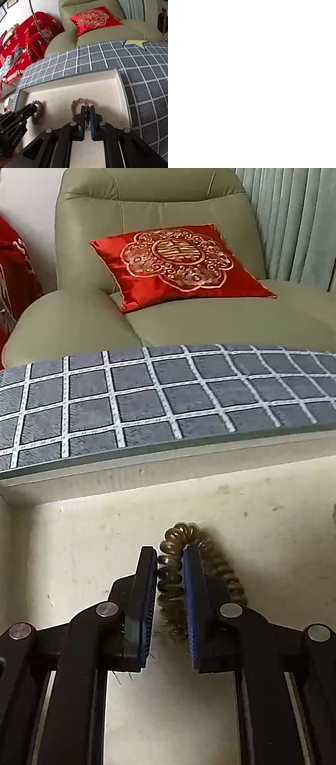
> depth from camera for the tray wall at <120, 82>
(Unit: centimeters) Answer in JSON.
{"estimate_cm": 12.0}
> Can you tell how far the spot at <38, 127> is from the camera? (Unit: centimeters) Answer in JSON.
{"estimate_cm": 14.6}
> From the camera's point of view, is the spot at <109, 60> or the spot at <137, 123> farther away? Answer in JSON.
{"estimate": "spot at <109, 60>"}
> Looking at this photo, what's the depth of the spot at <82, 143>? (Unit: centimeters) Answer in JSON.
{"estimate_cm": 11.0}
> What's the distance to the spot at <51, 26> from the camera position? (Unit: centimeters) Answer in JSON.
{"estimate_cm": 83.8}
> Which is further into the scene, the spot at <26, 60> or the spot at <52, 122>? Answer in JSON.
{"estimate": "spot at <26, 60>"}
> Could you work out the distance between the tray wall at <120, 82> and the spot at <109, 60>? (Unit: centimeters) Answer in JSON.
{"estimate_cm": 9.4}
